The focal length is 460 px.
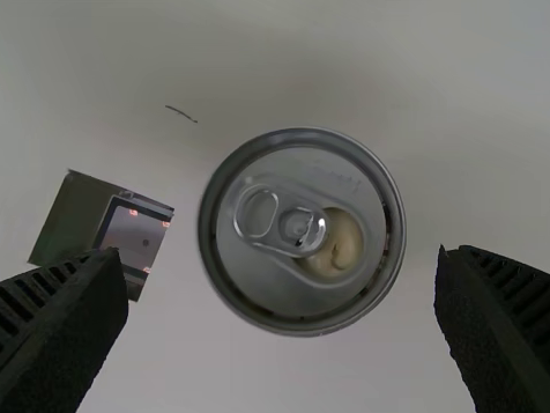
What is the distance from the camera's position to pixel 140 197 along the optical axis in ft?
0.911

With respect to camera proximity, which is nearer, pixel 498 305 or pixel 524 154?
pixel 498 305

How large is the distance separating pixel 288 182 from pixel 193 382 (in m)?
0.127

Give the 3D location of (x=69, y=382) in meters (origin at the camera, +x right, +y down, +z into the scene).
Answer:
(-0.039, 0.034, 0.088)

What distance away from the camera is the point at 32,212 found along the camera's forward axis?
0.280 meters

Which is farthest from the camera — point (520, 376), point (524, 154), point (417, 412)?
point (524, 154)

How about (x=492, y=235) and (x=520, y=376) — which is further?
(x=492, y=235)

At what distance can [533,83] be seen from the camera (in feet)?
0.893

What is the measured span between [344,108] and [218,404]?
18.8 cm

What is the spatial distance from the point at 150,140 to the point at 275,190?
82mm

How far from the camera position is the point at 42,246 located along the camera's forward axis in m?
0.277

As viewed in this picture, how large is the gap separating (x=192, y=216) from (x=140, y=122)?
0.067 meters

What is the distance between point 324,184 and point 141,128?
0.379ft

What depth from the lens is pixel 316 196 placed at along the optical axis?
0.267 meters

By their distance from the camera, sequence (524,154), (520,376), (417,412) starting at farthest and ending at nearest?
(524,154) > (417,412) > (520,376)

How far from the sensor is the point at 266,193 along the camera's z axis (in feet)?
0.872

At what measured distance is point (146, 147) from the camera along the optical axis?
28.2 cm

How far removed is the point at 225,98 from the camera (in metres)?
0.284

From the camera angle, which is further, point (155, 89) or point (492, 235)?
point (155, 89)

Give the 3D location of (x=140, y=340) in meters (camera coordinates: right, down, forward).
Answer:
(-0.077, 0.077, 0.263)

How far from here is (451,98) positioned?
27.4cm

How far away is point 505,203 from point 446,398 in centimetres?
11.9

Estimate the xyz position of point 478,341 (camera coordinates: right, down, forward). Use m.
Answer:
(0.040, 0.027, 0.085)
